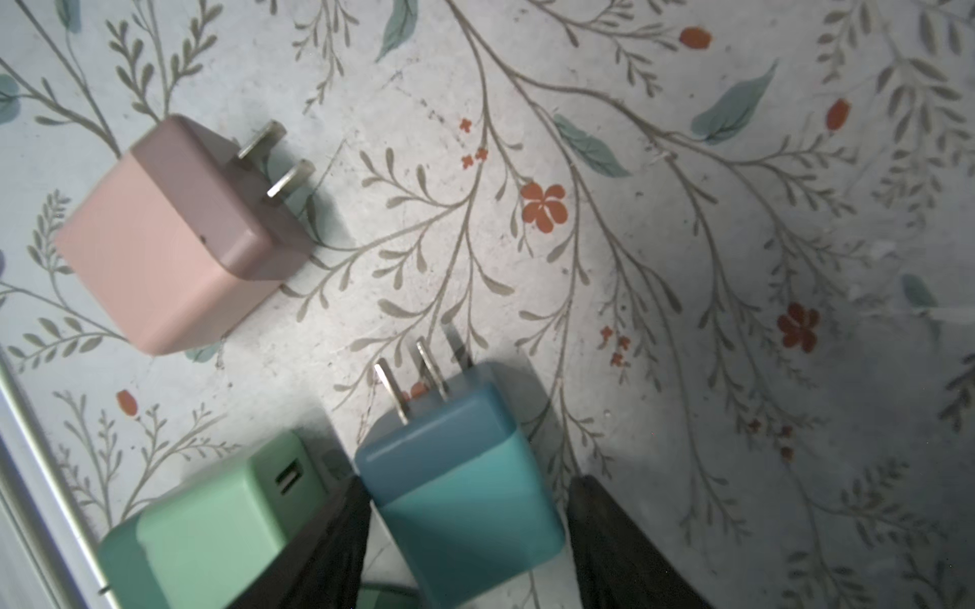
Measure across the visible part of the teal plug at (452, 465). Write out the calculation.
Actual size ~ 4.0 cm
Edge pixels: (376, 505), (520, 431)
Apparent size = sqrt((520 - 376)**2 + (505 - 431)**2) = 162 px
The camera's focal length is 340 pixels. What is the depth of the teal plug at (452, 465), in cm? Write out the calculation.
Distance from the camera = focal length * actual size / apparent size = 340 * 4.0 / 162 = 8.4 cm
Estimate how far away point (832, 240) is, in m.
0.107
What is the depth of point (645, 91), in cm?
10.6
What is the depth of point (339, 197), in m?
0.109
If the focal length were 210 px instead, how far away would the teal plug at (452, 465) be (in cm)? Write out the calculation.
Distance from the camera = focal length * actual size / apparent size = 210 * 4.0 / 162 = 5.2 cm
